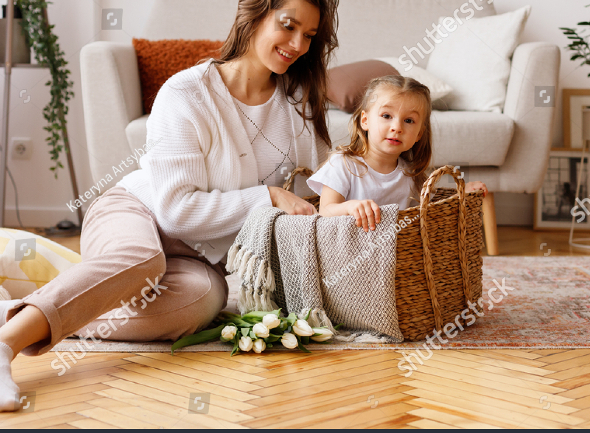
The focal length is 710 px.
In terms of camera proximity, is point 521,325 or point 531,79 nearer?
point 521,325

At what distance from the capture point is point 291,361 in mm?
1280

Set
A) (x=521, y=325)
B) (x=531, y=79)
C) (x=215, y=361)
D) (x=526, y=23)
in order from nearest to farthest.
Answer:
(x=215, y=361) → (x=521, y=325) → (x=531, y=79) → (x=526, y=23)

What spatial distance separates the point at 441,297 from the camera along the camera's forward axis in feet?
4.56

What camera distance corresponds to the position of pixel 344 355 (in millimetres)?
1314

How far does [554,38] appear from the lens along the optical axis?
9.35ft

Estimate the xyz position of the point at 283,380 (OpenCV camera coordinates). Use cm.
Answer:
(-2, 27, 118)

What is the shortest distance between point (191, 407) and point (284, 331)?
32 cm

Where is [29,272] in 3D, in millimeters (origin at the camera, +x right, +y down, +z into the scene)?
(-585, 124, 1553)

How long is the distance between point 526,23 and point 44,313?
211 centimetres

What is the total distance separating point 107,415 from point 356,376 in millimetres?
410

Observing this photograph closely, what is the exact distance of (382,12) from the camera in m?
2.72

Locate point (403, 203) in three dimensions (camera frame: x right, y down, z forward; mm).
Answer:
(232, -27, 1515)

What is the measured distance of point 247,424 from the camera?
39.2 inches

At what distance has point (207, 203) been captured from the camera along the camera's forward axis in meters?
1.38

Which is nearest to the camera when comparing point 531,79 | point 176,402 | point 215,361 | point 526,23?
point 176,402

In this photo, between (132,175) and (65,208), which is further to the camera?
(65,208)

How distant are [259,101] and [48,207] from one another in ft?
5.42

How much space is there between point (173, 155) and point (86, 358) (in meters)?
0.41

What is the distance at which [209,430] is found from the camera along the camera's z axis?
38.2 inches

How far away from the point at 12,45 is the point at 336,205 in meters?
1.68

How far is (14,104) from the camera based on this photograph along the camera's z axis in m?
2.78

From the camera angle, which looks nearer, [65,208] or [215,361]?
[215,361]
